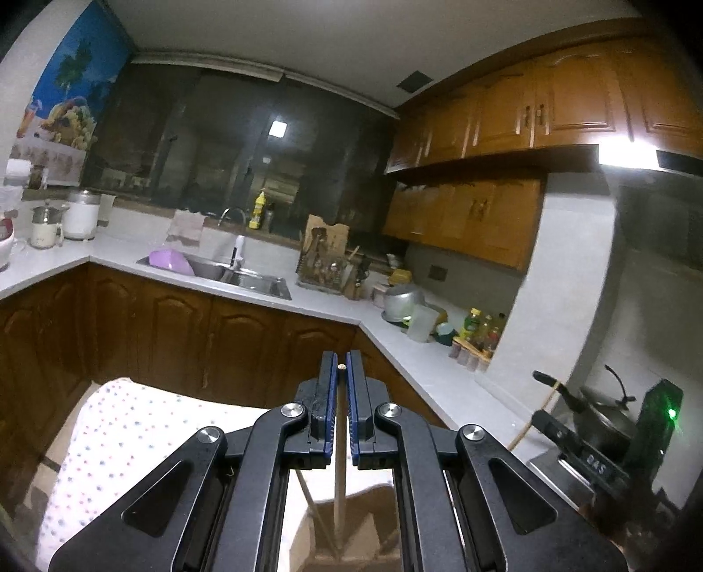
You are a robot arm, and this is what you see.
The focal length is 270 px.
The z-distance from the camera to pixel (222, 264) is 1565 millimeters.
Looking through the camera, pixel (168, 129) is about 1410 millimeters away.
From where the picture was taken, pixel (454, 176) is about 1266 millimeters away.
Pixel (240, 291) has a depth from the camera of 1194 millimeters.
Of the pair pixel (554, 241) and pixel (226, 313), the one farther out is pixel (226, 313).
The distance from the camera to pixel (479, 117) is 950 millimeters.
